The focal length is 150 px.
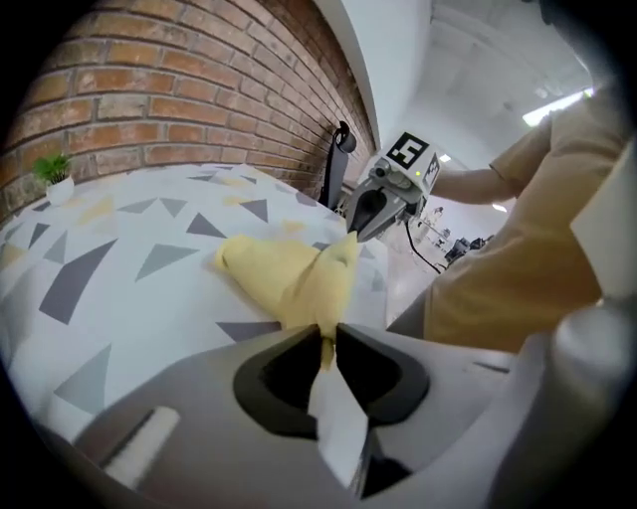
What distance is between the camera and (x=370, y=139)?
161.4cm

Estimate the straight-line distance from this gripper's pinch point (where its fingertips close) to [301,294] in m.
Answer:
0.042

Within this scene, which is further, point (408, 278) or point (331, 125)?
point (408, 278)

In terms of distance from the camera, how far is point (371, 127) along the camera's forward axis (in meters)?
1.280

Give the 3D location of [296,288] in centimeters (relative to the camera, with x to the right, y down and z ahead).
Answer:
(-2.4, 3.6, 14.4)

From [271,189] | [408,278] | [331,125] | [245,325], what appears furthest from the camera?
[408,278]

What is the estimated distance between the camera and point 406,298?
176.6 centimetres

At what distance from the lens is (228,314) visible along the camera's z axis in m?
0.118

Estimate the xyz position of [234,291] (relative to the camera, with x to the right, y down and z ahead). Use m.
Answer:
(-0.088, 0.040, 0.138)

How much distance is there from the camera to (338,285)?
0.453 feet

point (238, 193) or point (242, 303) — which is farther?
point (238, 193)

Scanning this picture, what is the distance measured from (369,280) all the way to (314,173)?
39.61 inches

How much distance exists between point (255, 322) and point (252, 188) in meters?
0.349

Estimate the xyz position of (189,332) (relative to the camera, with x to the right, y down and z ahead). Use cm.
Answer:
(-10.6, 6.5, 8.9)

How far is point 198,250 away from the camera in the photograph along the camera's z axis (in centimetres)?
15.2

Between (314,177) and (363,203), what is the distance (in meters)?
0.940

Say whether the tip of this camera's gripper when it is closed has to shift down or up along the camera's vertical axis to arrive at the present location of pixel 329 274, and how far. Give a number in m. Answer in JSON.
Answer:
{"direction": "up", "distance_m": 0.031}

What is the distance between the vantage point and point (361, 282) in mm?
243

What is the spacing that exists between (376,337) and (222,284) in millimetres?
148

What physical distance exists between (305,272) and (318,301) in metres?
0.033

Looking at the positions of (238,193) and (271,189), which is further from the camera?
(271,189)

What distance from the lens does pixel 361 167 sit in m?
2.093

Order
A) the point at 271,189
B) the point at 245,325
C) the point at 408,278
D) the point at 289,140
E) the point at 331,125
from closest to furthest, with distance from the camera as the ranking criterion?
the point at 245,325 < the point at 271,189 < the point at 289,140 < the point at 331,125 < the point at 408,278

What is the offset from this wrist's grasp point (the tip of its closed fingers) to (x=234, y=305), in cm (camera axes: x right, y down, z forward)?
(-9.1, -0.2, 1.7)

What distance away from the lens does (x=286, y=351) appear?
70mm

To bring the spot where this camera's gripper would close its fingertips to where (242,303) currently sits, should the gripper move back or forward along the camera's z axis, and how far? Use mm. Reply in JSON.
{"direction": "forward", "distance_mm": 23}

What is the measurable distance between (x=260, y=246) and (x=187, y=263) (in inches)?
3.37
